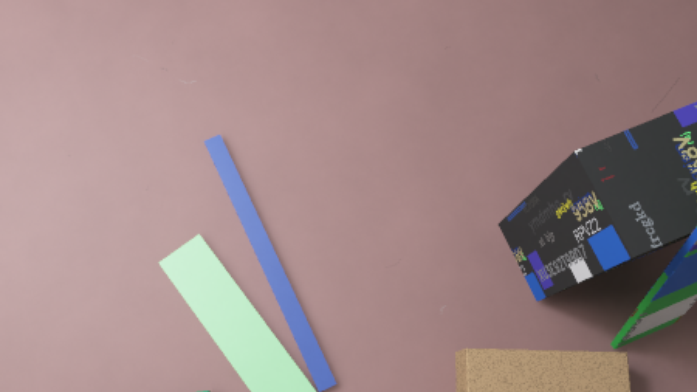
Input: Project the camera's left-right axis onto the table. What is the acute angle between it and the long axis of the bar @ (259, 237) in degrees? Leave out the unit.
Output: 64
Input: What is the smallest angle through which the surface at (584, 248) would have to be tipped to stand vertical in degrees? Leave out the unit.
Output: 0
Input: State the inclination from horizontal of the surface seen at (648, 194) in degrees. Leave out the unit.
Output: 0
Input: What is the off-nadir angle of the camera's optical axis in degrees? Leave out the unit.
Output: 19
